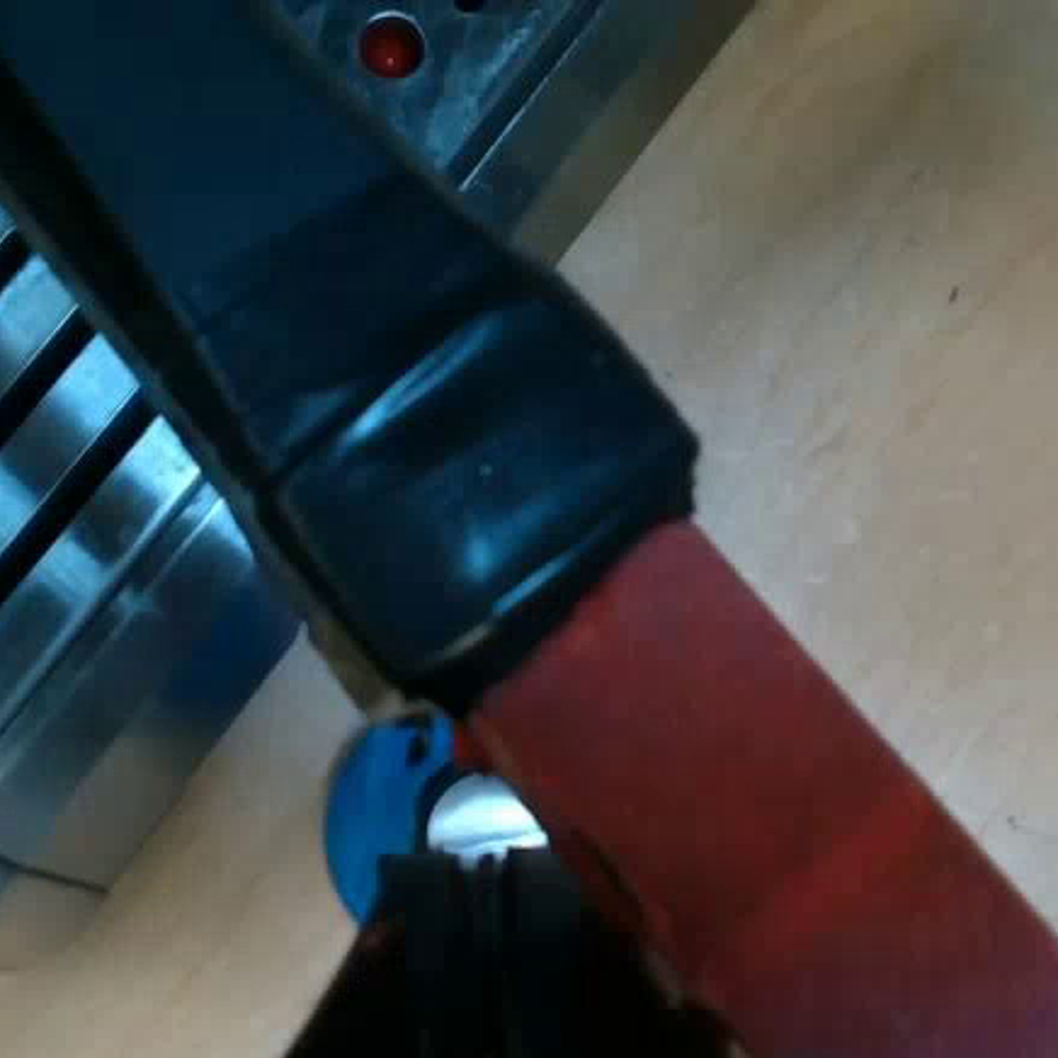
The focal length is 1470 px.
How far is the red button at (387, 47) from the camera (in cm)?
24.5
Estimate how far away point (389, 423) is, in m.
0.093
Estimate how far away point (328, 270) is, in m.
0.096
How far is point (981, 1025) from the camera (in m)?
0.100
